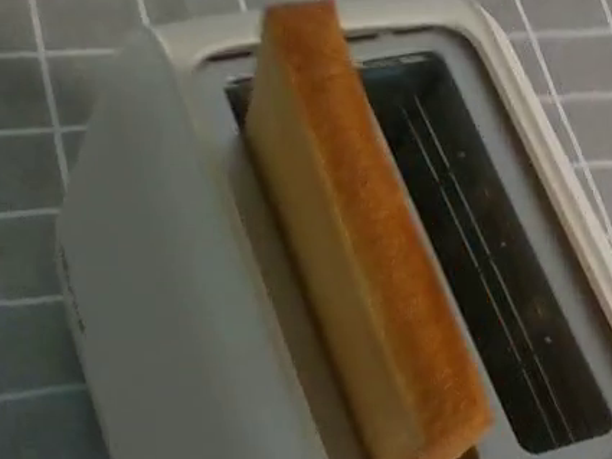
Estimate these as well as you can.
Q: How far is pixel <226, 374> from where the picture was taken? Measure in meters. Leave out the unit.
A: 0.319
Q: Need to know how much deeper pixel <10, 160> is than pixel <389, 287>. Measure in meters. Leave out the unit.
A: 0.239
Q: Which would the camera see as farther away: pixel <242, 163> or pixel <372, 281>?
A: pixel <242, 163>
